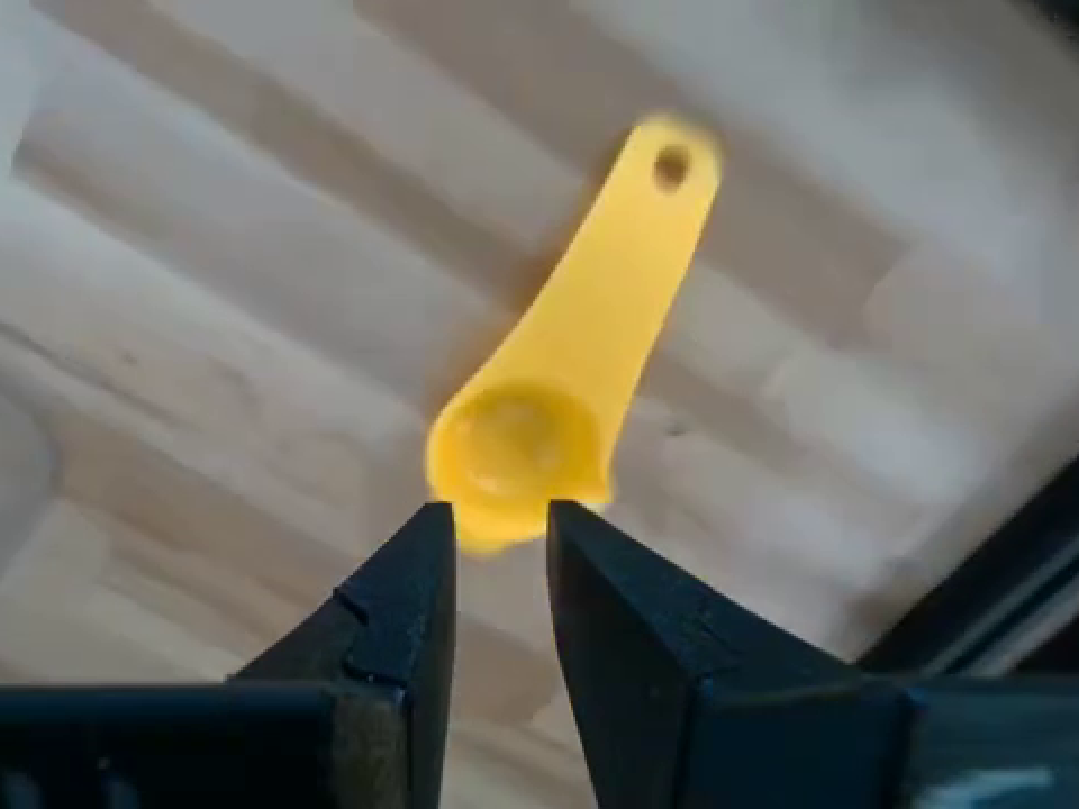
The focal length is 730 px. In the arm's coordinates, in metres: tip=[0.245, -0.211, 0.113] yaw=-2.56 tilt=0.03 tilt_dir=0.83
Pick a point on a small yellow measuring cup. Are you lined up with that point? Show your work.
Small yellow measuring cup: pixel (531, 419)
Spot straight below the gripper: (485, 325)
Gap right in the picture ~ 0.014 m
Gap up in the picture ~ -0.025 m
Picture right, in the arm's axes = (cos(yaw), sin(yaw)) = (cos(-2.56), sin(-2.56)) = (-0.836, -0.549)
Picture up, in the arm's axes = (-sin(yaw), cos(yaw)) = (0.549, -0.836)
Move = gap right * picture right + gap up * picture up = 0.014 * (-0.836, -0.549) + (-0.025) * (0.549, -0.836) = (-0.025, 0.013) m
New position = tip + move = (0.245, -0.211) + (-0.025, 0.013) = (0.220, -0.198) m
Length of the move = sqrt((-0.025)**2 + 0.013**2) = 0.028 m
Lined up (within 0.02 m)? 0.028 >= 0.02, so no
